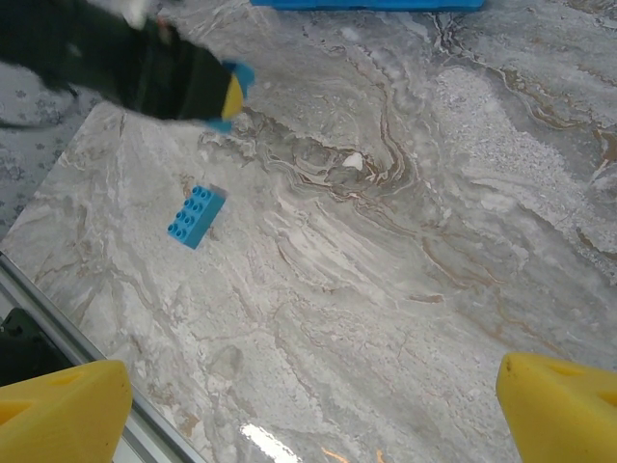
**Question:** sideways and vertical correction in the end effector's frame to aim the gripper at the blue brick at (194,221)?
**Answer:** left by 12.2cm and down by 8.7cm

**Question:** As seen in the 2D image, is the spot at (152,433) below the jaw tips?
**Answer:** yes

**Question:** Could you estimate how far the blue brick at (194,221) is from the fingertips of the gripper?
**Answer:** 33.1cm

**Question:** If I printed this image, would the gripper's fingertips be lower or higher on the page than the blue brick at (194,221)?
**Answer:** lower

